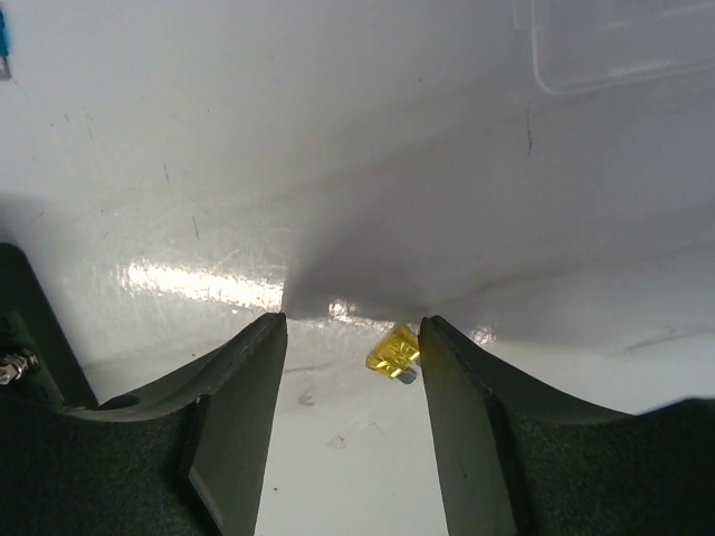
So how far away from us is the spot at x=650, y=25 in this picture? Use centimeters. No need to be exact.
~11 centimeters
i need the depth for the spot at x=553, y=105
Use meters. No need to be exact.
~0.12 meters
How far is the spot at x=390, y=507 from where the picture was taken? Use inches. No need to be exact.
~7 inches
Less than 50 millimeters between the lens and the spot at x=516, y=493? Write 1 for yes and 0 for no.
0
